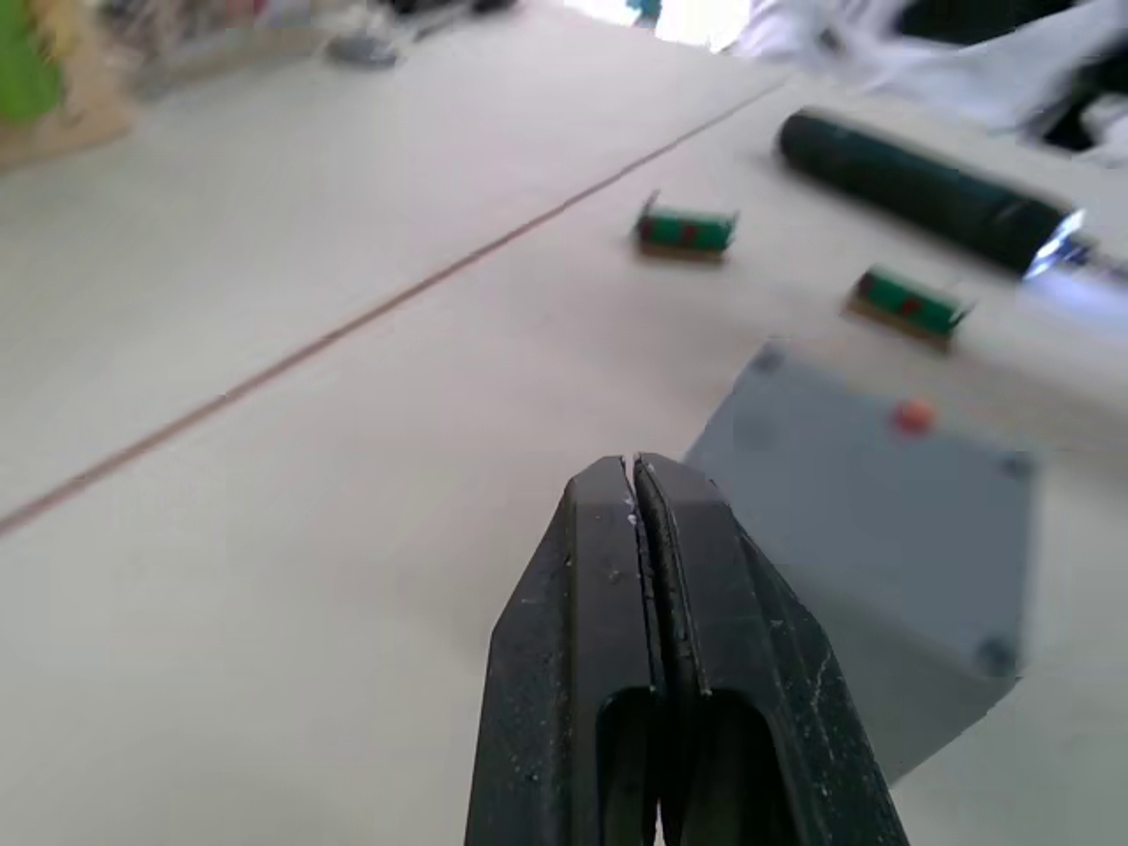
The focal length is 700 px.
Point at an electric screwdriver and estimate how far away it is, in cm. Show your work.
Location: (935, 192)
Edge pixels: (778, 140), (1058, 245)
Size in the image = √((1058 − 778)² + (245 − 140)²) = 299 px
Physical size ≈ 16.6 cm
Distance = focal length × physical size / size in the image = 700 × 16.6 / 299 = 38.9 cm
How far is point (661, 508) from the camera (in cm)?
7.7
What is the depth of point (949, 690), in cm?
13.2
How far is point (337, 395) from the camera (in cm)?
24.0
